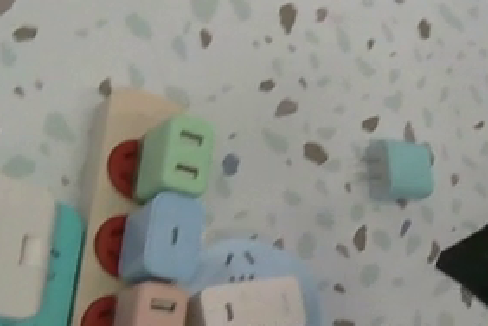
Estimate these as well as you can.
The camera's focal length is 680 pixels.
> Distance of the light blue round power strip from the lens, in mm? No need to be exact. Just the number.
403
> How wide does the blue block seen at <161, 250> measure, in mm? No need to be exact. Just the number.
40
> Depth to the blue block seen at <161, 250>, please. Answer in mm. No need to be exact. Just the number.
329
